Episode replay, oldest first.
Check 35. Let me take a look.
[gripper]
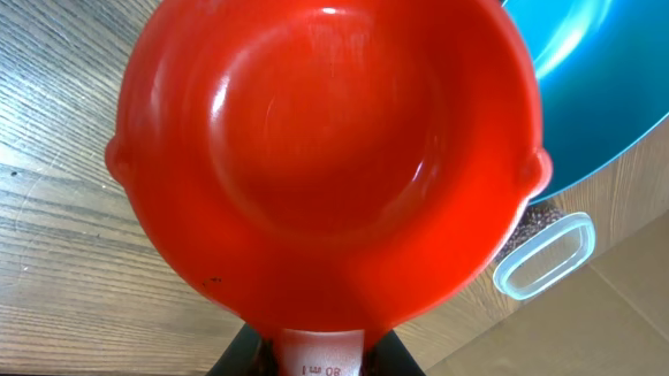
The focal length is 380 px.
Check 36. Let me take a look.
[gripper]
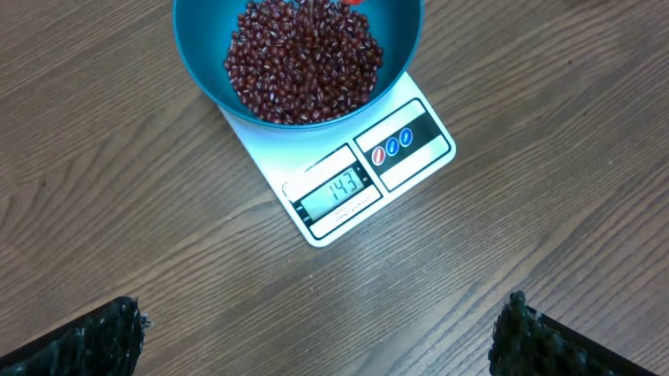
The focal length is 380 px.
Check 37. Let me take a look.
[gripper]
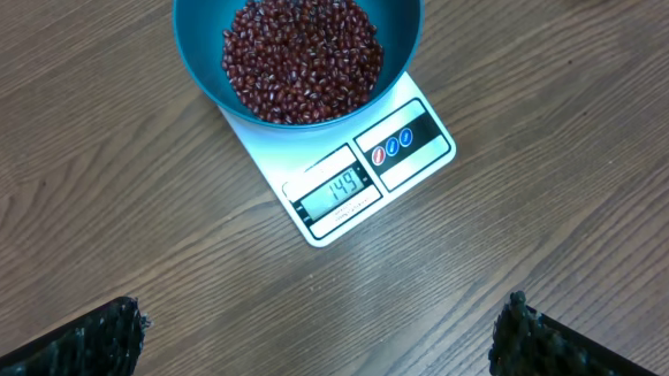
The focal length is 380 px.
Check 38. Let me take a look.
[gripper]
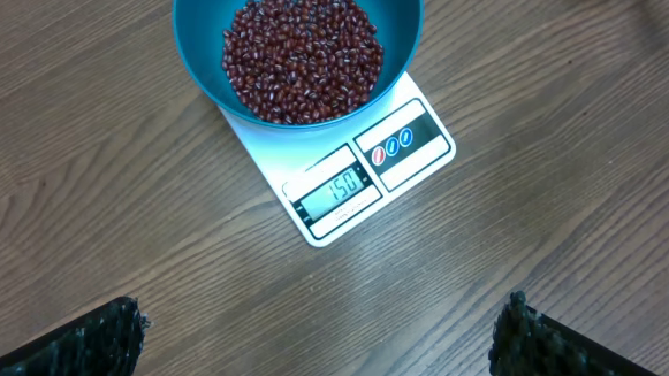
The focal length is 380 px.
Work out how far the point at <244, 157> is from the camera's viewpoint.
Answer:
That's 33.5 centimeters.
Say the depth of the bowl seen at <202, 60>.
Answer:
Its depth is about 27.0 centimeters.
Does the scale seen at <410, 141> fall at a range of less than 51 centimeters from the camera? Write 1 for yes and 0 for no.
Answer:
1
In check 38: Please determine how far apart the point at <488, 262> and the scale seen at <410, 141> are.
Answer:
approx 12.5 centimeters
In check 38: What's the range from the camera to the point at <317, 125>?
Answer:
Somewhere near 23.6 centimeters.
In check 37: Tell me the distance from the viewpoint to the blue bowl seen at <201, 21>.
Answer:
I'd estimate 27.3 centimeters.
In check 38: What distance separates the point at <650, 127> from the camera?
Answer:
The point at <650, 127> sits about 34.6 centimeters away.
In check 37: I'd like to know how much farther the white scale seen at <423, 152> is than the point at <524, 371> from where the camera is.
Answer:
23.4 centimeters.
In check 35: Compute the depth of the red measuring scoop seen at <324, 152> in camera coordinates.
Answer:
The red measuring scoop seen at <324, 152> sits about 10.0 centimeters away.
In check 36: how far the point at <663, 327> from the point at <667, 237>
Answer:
Close to 7.7 centimeters.
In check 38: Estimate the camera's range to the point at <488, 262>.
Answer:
The depth is 32.7 centimeters.
